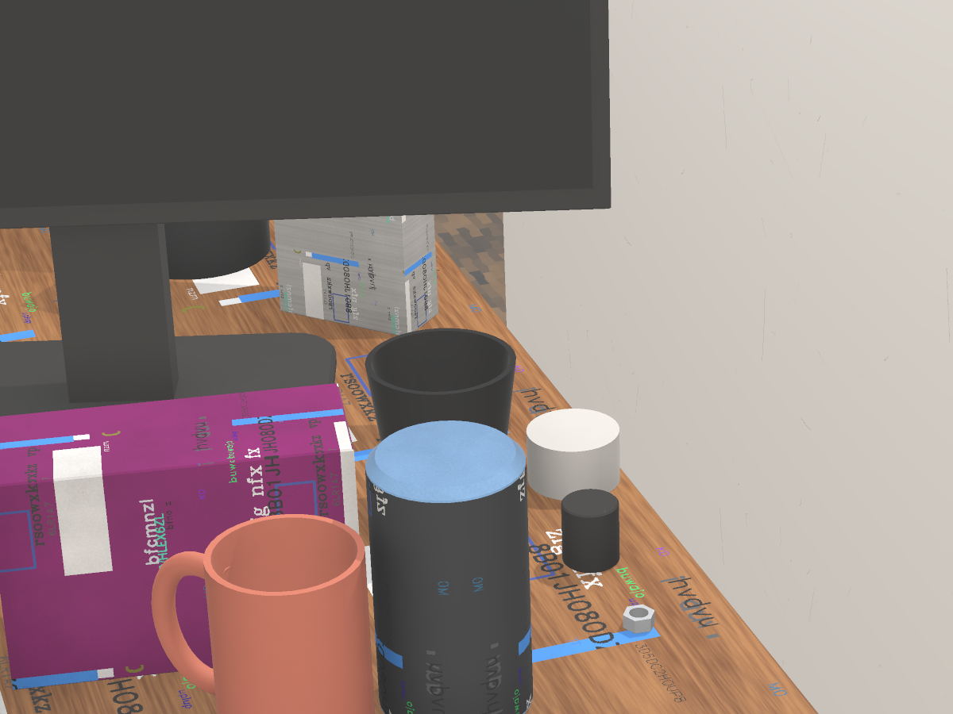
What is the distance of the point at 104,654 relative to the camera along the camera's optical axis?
1.154 m

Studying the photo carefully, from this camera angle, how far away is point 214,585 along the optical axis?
1048 millimetres

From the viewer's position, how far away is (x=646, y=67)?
1743mm

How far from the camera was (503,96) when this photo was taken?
1299 mm

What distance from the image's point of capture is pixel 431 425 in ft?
3.619

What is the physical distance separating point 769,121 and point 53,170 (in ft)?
1.498

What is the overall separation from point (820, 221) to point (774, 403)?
0.514 ft

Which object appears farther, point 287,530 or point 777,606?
point 777,606

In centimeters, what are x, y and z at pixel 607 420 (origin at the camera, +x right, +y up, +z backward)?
(6.5, -3.1, -130.7)

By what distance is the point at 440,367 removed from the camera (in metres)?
1.284

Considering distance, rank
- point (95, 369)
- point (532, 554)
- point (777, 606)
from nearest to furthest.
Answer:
point (532, 554)
point (95, 369)
point (777, 606)

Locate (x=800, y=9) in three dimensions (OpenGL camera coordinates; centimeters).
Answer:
(18.3, 19.6, -148.7)

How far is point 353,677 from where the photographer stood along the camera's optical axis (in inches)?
41.98

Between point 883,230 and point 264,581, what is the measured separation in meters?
0.481

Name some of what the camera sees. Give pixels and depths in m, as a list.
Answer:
- mug (276, 630): 1.041 m
- cylinder (590, 531): 1.218 m

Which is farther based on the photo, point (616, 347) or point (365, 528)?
point (616, 347)

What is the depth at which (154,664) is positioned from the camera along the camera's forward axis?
1160mm

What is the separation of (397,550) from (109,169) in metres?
0.335
